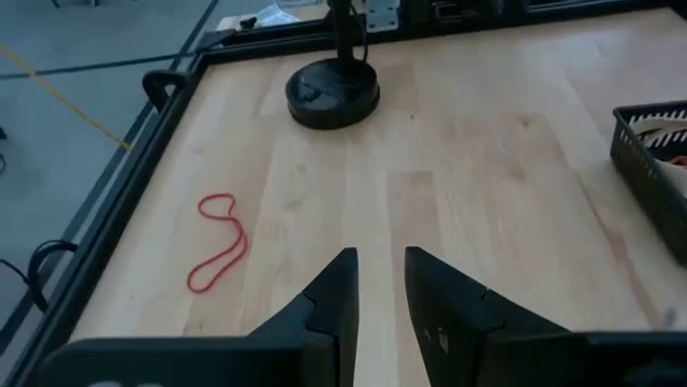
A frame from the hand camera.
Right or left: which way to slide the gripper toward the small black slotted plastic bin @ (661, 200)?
In this image, the small black slotted plastic bin @ (661, 200) sits on the gripper's right.
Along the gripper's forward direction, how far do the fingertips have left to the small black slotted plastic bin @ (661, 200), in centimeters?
In the pointing direction, the distance still to close between the jaws and the small black slotted plastic bin @ (661, 200) is 17.1cm.
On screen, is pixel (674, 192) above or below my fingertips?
In the camera image, pixel (674, 192) is above the fingertips.
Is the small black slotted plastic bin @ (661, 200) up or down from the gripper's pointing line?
For pointing at the small black slotted plastic bin @ (661, 200), the required vertical shift in the tool frame is down.
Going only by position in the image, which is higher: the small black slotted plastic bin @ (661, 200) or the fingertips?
In the image, the small black slotted plastic bin @ (661, 200) appears higher than the fingertips.
